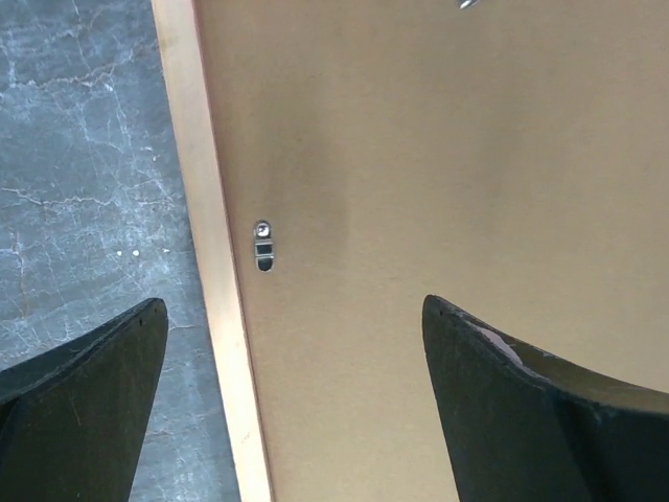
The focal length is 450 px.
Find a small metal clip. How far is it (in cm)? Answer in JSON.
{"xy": [262, 227], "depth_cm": 21.2}
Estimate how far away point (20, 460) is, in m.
0.071
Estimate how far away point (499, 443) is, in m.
0.092
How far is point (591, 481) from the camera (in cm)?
6.4
